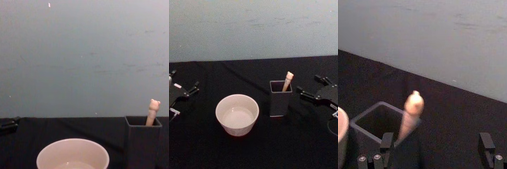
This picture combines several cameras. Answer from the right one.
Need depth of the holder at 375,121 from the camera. 26.5 centimetres.
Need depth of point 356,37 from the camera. 68.7 centimetres.
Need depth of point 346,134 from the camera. 31.1 centimetres.
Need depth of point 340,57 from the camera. 70.1 centimetres.
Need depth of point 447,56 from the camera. 51.5 centimetres.
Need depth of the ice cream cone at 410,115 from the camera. 21.7 centimetres.
